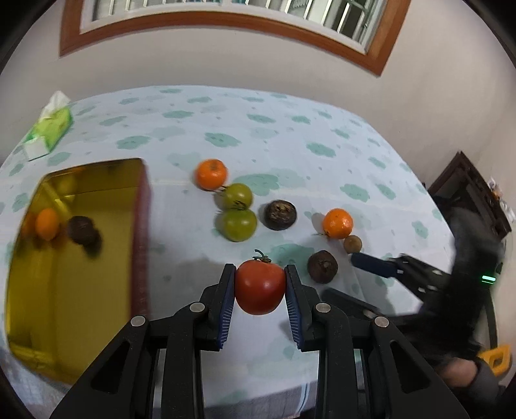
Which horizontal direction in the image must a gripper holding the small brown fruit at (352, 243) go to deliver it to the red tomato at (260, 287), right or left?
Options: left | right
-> left
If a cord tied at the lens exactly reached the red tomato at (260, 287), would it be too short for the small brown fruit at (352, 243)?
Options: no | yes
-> yes
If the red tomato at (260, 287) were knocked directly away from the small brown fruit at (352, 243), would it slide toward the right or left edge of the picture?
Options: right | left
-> left
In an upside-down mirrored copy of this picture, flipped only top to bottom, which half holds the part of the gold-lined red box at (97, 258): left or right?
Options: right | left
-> left
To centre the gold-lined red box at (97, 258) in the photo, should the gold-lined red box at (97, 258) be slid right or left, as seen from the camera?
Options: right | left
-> right
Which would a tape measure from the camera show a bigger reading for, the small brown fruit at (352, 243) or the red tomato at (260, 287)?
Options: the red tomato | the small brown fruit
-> the small brown fruit
